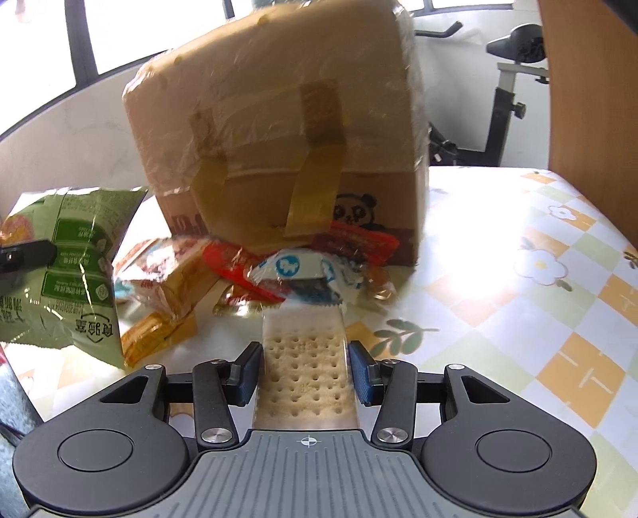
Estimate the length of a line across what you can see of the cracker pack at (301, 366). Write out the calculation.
Physical size ~ 3.5 cm
Edges: (263, 367), (348, 366)
Size in the image = sqrt((348 - 263)**2 + (367 - 366)**2) = 85 px
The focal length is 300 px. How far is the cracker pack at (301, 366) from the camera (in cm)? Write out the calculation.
Distance from the camera = focal length * physical size / size in the image = 300 * 3.5 / 85 = 12.4 cm
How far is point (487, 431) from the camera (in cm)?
5.3
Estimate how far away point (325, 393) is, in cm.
10.9
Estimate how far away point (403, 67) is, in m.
0.151
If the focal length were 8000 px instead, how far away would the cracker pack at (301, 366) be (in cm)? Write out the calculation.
Distance from the camera = focal length * physical size / size in the image = 8000 * 3.5 / 85 = 329.4 cm
